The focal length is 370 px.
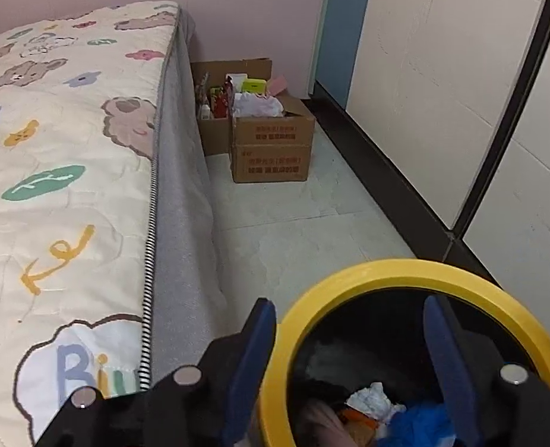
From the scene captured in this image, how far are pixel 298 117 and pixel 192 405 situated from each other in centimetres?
119.9

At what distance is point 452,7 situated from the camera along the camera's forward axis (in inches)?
28.71

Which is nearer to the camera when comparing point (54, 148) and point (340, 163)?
point (54, 148)

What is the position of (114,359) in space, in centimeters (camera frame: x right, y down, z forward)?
(-11.1, 9.0, 21.7)

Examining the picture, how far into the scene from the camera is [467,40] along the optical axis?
0.711 m

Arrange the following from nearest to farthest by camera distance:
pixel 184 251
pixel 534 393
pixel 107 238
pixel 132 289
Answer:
1. pixel 534 393
2. pixel 132 289
3. pixel 107 238
4. pixel 184 251

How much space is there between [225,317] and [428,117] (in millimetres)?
855

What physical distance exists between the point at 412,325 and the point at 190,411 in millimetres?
328

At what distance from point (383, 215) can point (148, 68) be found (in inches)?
36.22

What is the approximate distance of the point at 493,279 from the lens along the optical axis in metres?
0.768

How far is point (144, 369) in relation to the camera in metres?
0.229

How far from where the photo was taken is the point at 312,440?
0.387 metres

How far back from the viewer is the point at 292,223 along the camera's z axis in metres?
1.187

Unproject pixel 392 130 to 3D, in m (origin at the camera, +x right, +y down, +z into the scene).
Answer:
(0.373, -0.303, 1.110)

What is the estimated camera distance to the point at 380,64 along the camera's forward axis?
1108 millimetres

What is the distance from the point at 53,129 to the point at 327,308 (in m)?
0.437

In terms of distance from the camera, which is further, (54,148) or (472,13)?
(472,13)

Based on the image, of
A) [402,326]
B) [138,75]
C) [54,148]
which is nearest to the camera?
[402,326]

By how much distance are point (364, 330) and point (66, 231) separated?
30.4 cm

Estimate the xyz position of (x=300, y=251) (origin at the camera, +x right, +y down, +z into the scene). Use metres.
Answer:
(0.075, 0.085, 1.097)

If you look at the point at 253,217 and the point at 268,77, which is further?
the point at 268,77

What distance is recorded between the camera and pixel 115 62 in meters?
0.659

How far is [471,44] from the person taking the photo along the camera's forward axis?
705mm
